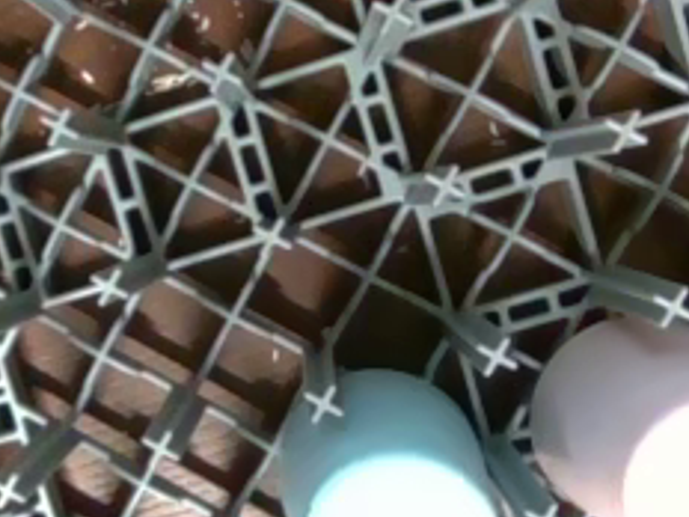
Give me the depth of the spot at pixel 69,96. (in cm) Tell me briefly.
Looks like 37.7 cm.

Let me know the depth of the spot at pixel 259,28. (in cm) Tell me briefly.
37.6 cm.

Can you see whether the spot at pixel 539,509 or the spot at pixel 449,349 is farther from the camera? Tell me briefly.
Looks like the spot at pixel 449,349.

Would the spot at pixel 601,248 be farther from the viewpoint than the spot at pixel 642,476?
Yes.

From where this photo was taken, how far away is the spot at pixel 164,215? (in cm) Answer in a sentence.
I'd say 37.5 cm.

